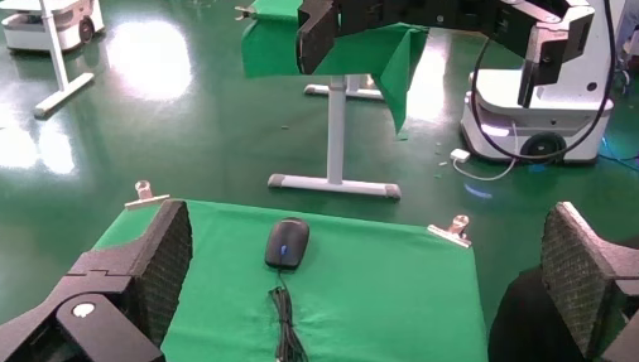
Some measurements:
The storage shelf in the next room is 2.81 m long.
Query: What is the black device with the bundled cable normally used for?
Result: Moving a computer's pointer and clicking
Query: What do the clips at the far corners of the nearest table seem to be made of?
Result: They seem to be made of shiny metal.
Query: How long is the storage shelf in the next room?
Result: 2.81 m
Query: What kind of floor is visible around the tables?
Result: A glossy green floor
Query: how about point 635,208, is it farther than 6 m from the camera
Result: No
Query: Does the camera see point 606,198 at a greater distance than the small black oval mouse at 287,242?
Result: Yes
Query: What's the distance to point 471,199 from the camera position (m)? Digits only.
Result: 2.31
